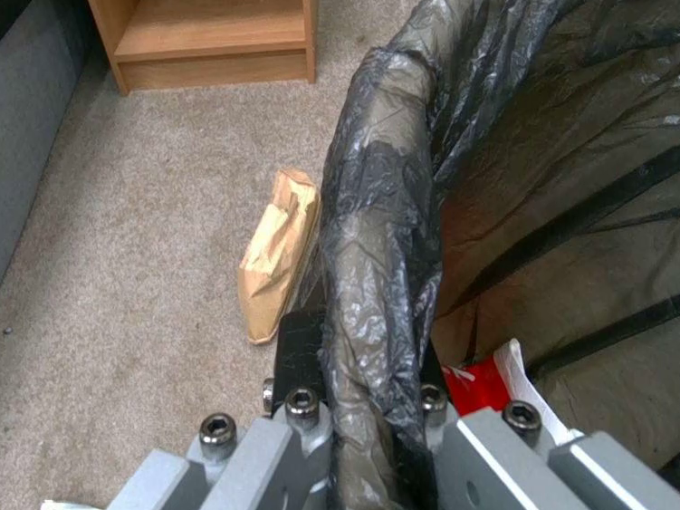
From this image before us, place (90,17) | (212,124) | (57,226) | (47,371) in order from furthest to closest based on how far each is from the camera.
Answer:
(90,17)
(212,124)
(57,226)
(47,371)

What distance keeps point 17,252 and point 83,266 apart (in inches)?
4.57

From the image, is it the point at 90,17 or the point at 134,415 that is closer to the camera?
the point at 134,415

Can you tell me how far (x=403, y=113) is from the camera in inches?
6.03

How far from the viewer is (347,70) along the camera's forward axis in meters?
0.85

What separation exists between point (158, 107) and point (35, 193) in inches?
9.28

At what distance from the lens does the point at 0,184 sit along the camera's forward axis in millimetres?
608

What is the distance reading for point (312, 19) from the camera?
78.3 centimetres

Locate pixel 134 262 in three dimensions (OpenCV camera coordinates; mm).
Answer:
(-300, 8, 624)

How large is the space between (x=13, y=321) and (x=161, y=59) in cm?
42.4

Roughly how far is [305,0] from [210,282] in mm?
397

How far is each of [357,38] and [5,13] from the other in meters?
0.60

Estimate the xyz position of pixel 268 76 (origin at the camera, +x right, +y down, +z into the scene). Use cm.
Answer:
(-13.6, -25.3, 83.3)

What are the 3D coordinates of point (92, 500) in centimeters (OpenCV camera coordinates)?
(-27.2, 20.3, 46.2)

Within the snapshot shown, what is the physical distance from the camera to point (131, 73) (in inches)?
32.04

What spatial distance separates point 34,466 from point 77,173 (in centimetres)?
38.6

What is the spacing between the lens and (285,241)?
1.822 feet

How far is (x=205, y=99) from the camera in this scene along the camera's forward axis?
32.06 inches

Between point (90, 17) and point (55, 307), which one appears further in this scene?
point (90, 17)

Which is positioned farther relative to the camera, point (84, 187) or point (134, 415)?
point (84, 187)

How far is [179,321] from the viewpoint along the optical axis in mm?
574

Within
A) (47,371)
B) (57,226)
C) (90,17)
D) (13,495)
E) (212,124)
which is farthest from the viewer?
(90,17)

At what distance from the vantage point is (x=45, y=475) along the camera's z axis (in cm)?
47.4
